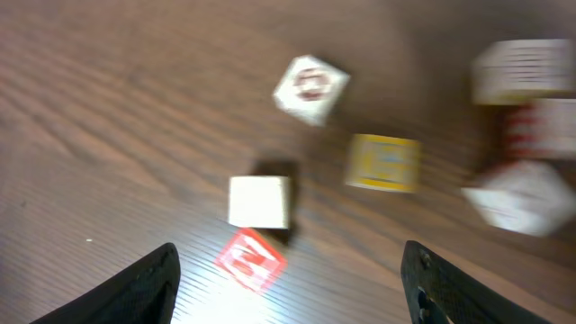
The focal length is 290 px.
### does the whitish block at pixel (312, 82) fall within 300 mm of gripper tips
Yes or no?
Yes.

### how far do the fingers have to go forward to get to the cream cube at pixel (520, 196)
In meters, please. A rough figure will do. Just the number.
0.07

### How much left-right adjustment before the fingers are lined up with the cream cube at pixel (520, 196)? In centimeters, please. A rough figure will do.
right 13

